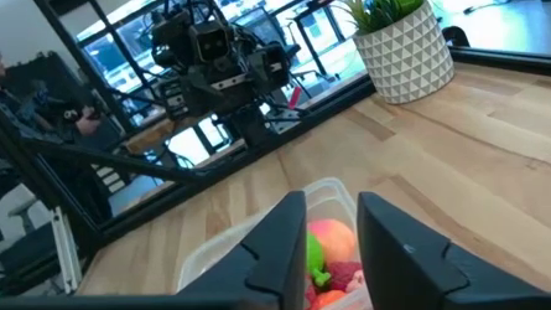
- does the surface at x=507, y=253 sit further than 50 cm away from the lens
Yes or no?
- no
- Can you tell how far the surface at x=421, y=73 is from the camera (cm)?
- It's about 59.2 cm away.
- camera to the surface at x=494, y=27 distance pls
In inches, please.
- It's roughly 124.2 in from the lens.
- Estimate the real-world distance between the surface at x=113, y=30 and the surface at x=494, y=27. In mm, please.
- Somewhere around 3070 mm.
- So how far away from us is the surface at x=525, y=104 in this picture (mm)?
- It's 445 mm away.
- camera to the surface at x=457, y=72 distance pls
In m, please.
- About 0.628 m from the camera.
